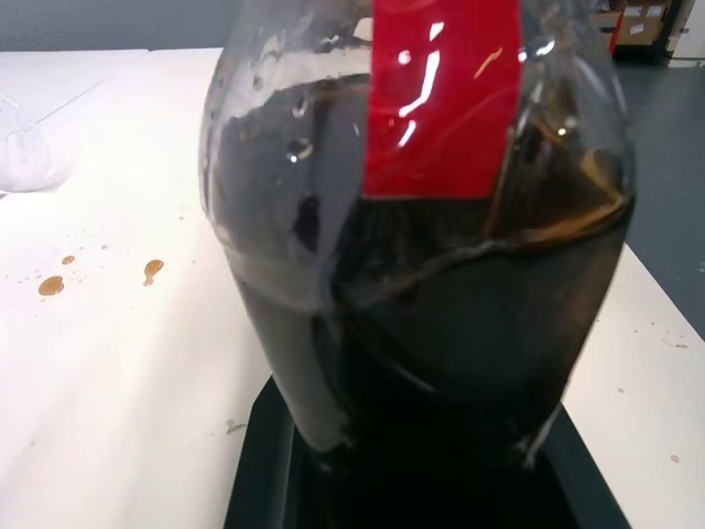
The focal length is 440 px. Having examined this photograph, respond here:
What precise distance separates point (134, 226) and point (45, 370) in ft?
0.33

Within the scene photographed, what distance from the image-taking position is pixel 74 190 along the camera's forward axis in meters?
0.28

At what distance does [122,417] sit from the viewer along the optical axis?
0.15 m

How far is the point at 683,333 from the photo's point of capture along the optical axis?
6.93 inches

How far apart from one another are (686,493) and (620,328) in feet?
0.22

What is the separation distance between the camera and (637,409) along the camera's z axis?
0.491ft

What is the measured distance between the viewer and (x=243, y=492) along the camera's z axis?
60 mm

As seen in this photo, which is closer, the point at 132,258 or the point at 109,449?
the point at 109,449

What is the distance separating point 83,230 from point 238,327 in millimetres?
131

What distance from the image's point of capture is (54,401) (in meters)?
0.16

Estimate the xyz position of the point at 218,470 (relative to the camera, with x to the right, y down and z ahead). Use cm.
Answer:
(-4.3, 6.5, 13.7)

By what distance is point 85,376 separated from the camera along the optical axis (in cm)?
16.6

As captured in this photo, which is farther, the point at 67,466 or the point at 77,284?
the point at 77,284

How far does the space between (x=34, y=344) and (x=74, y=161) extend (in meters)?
0.18

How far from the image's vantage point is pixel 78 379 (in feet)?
0.54

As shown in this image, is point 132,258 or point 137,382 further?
point 132,258

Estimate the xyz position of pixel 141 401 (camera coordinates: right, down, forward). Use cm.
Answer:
(-7.7, 4.9, 15.6)

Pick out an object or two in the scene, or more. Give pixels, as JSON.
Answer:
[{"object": "small squat clear plastic bottle", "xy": [419, 277]}]
